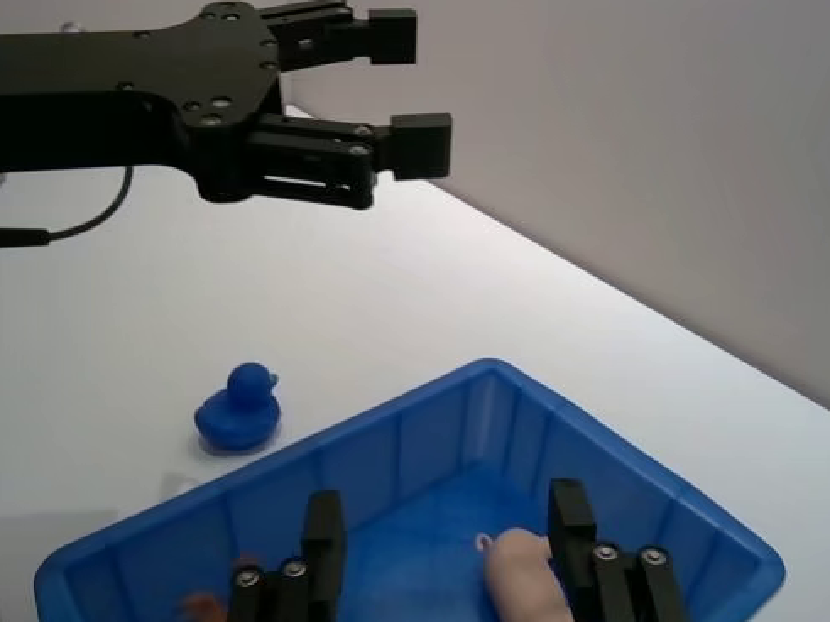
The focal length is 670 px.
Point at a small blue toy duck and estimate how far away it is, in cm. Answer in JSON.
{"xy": [239, 411], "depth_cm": 39.6}
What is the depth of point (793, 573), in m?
0.351
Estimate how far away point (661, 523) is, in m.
0.304
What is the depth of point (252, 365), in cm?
39.8
